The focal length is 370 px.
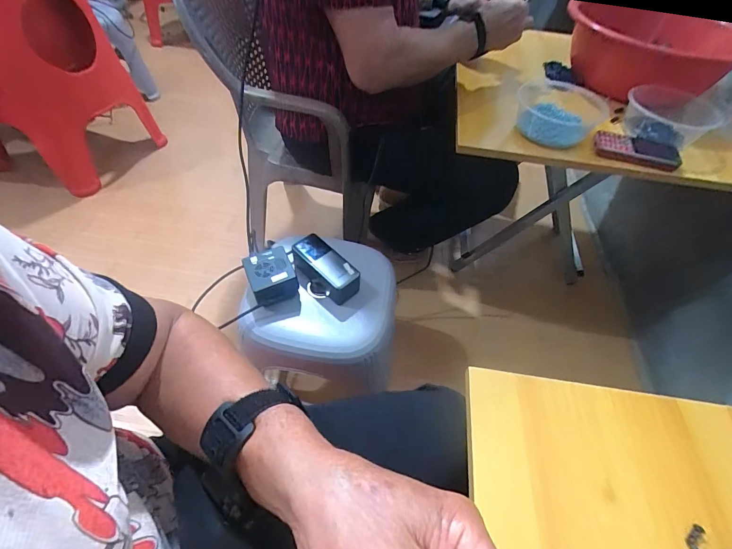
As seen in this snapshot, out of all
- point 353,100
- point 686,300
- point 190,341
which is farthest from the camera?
point 686,300

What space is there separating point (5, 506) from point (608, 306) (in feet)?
4.079

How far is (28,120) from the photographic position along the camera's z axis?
0.908 meters

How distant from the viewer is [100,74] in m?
1.019

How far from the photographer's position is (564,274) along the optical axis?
1171 mm

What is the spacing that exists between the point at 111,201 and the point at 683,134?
1495 mm

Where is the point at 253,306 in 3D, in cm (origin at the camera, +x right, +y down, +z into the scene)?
(-18.2, 5.2, 59.3)

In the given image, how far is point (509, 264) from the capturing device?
115.8 cm

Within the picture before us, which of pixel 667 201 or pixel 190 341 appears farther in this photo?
pixel 667 201

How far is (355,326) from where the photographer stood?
0.605 m

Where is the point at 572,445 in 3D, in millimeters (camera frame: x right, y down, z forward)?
(180, 149, 321)

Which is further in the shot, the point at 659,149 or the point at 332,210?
the point at 332,210

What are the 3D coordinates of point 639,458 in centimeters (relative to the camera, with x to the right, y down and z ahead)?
(23.2, 15.6, 31.3)

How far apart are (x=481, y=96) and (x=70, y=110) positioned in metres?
1.070

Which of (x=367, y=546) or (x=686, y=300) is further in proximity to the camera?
(x=686, y=300)

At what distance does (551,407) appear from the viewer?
0.338 m

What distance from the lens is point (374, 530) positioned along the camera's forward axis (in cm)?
15.6

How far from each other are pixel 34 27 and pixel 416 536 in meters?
1.230

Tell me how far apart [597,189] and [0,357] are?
4.745 feet

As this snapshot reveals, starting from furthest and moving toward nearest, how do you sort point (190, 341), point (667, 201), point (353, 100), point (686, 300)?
point (667, 201) → point (686, 300) → point (353, 100) → point (190, 341)

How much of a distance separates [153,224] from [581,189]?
1.170 meters

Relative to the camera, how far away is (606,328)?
1.040 meters

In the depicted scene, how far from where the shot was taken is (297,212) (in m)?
1.259
